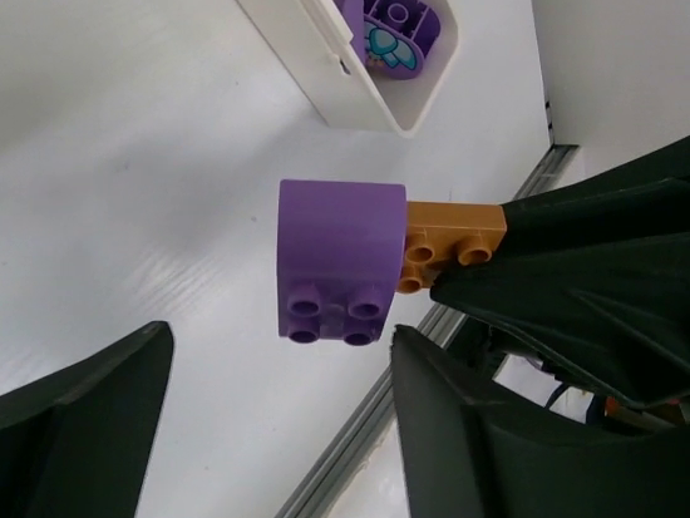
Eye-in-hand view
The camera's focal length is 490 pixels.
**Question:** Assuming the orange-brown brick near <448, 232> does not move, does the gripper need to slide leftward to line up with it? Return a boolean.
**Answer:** false

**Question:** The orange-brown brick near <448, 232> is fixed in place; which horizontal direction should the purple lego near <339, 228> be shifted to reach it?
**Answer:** right

